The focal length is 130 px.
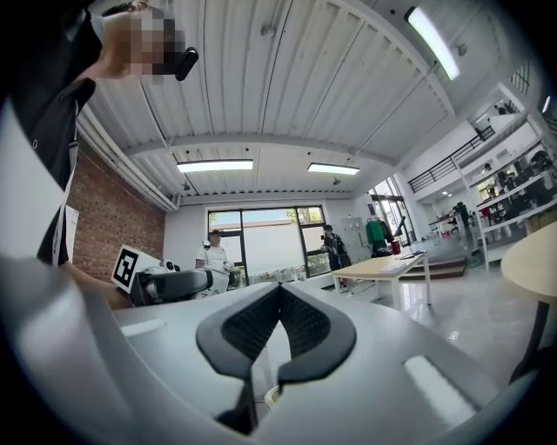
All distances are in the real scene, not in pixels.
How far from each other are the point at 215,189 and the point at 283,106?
7.787 ft

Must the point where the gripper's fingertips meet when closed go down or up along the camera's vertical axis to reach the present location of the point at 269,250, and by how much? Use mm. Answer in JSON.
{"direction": "down", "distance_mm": 774}

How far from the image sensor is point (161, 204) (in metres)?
2.30

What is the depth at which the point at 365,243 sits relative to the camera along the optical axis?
3.26 metres

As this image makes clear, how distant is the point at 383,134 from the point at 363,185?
1.90 metres

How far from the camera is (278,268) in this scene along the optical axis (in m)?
3.27

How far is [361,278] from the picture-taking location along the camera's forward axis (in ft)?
4.04

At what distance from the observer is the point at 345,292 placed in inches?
97.67

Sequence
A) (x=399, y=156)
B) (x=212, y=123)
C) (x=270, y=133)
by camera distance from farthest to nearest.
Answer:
(x=399, y=156) > (x=270, y=133) > (x=212, y=123)

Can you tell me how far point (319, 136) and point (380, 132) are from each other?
1.19m

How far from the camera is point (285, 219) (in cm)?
377.3

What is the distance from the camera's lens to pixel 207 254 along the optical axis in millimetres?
1799

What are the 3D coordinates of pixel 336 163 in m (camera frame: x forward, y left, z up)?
(2.657, -1.160, 1.224)

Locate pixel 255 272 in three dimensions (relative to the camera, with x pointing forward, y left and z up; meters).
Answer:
(3.112, 0.707, -1.336)

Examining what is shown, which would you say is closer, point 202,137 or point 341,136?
point 202,137

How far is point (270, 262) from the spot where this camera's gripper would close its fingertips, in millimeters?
3360

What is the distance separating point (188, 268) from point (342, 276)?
3.12 metres

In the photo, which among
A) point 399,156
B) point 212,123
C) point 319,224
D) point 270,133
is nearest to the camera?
point 212,123

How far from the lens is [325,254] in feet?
12.04

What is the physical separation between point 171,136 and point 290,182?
2.59m

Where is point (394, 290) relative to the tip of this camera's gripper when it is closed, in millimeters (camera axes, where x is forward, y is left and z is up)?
(755, -981, -577)

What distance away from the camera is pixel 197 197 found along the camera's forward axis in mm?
2992

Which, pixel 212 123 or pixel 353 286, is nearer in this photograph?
pixel 212 123

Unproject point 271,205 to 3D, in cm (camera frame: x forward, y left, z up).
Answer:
(363.1, 32.6, 38.4)

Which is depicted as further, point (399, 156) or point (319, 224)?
point (319, 224)

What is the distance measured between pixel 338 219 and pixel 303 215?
1024 millimetres

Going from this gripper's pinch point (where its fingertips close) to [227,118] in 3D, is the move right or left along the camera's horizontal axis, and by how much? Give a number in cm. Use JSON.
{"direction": "left", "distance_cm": 73.2}
